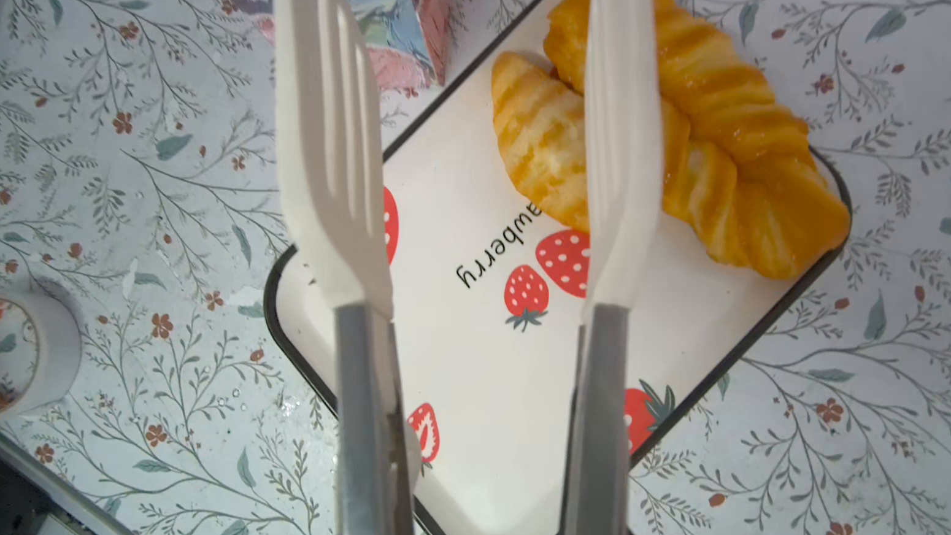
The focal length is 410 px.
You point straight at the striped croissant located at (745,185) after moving 16 cm right and 3 cm up.
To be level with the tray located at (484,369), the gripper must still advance 18 cm.
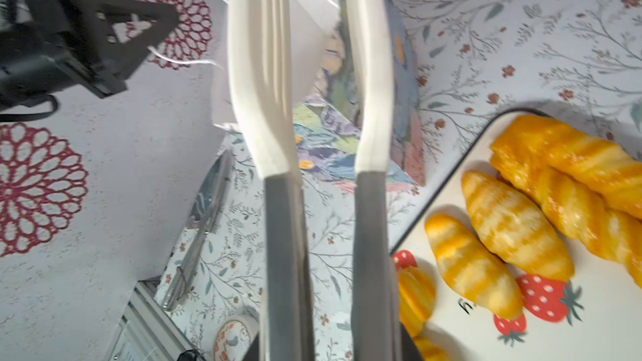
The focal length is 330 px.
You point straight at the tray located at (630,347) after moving 28 cm right and 20 cm down.
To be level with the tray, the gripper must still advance 14 cm.
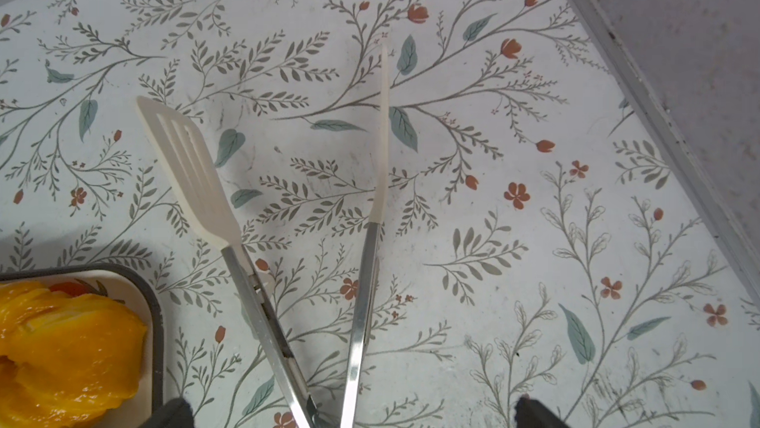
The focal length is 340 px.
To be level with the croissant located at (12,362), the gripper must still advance 8 cm.
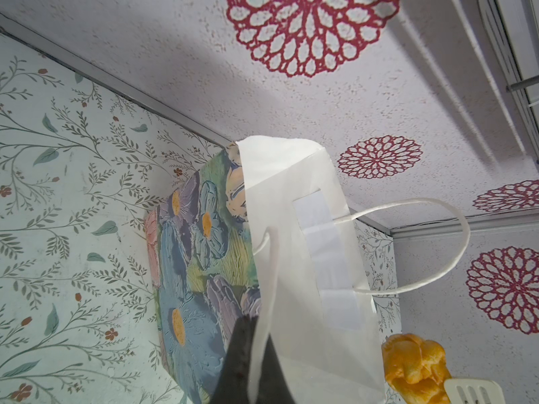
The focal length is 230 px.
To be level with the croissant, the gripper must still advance 12 cm.
